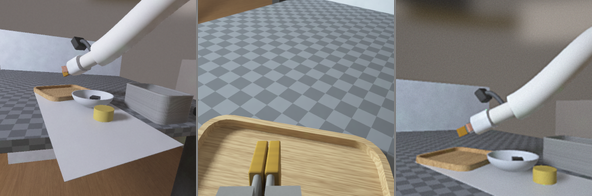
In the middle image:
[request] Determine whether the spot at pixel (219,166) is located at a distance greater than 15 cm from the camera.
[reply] Yep.
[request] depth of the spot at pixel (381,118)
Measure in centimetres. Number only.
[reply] 27.8
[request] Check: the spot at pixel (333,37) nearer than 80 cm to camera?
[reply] Yep.
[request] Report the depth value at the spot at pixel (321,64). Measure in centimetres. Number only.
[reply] 38.7
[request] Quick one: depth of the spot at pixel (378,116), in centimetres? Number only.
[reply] 28.0
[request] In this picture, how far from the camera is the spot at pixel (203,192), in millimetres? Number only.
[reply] 168
